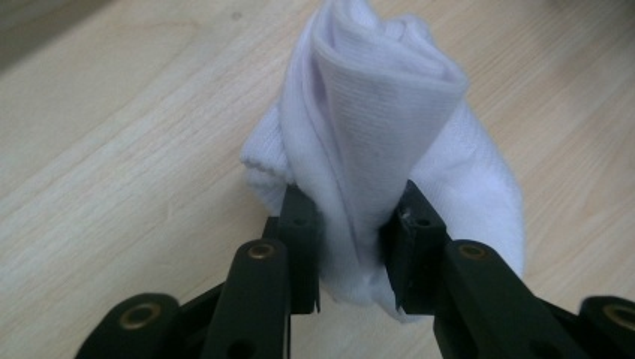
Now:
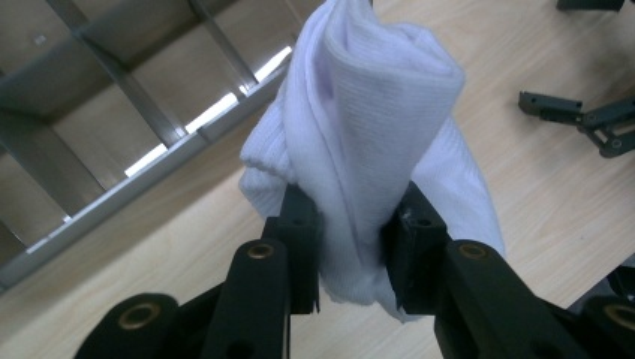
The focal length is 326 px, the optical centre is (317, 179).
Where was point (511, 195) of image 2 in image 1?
[531, 147]
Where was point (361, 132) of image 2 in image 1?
moved
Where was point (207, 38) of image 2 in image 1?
out of view
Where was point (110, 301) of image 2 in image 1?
out of view
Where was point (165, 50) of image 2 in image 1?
out of view
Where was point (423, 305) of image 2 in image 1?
on the gripper
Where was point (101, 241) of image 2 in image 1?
out of view
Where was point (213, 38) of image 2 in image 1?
out of view
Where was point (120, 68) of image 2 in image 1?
out of view
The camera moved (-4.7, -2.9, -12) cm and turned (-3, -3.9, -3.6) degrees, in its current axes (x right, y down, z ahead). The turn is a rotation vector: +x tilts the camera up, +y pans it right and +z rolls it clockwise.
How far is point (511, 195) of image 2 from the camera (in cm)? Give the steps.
Match in image 1: (531, 147)
Lens distortion: small
Without the rotation = (531, 147) rotated by (3, 3.9, 3.6) degrees = (568, 143)
Disparity in x = 568 − 511 = 57 px
Pixels from centre = 568 − 317 = 251 px
Depth = (focal length × move right − pixels from centre × move ahead) / disparity = (326 × (-4.7) − 251 × (-12)) / 57 = (-1532.2 − (-3012)) / 57 = 1479.8 / 57 = 26.0 cm
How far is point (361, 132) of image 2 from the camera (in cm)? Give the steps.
Match in image 1: it moved, so can't triangulate
Depth ≈ 7.7 cm
